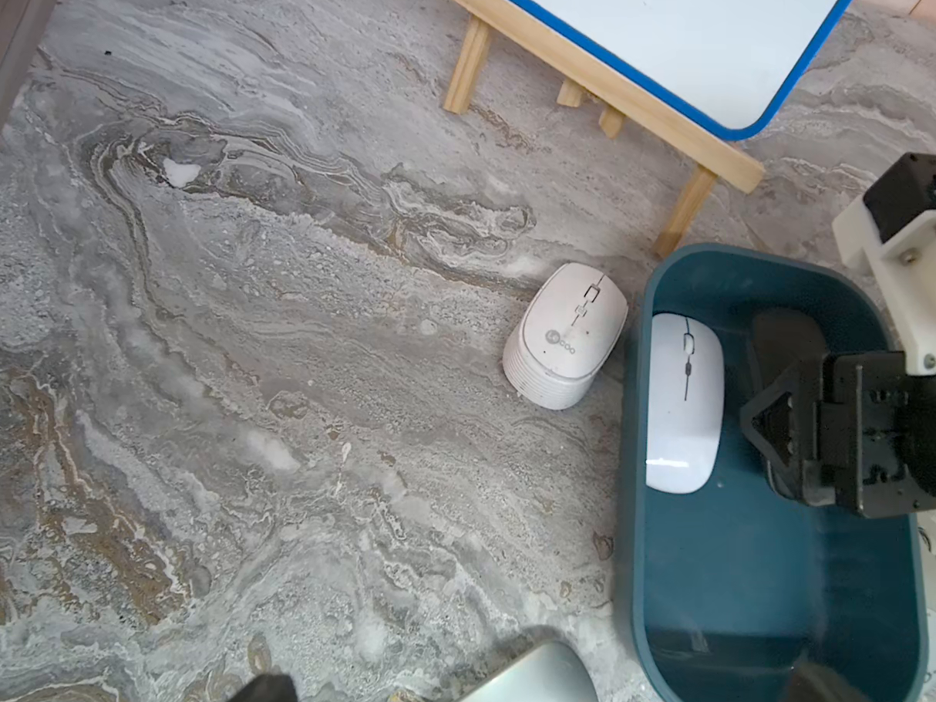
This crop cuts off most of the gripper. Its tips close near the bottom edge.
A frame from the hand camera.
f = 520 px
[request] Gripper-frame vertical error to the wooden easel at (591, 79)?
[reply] up 10.2 cm
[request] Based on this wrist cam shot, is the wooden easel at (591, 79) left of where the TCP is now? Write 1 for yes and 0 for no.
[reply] 0
